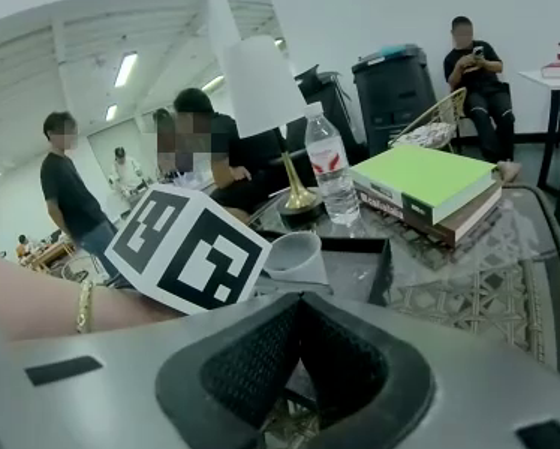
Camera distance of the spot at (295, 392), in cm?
approximately 18.4 cm
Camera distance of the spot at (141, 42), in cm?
approximately 240.2 cm
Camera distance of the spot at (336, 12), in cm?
approximately 174.4 cm
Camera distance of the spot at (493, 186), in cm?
approximately 28.2 cm
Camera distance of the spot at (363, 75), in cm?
approximately 142.3 cm
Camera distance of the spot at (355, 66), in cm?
approximately 141.1 cm
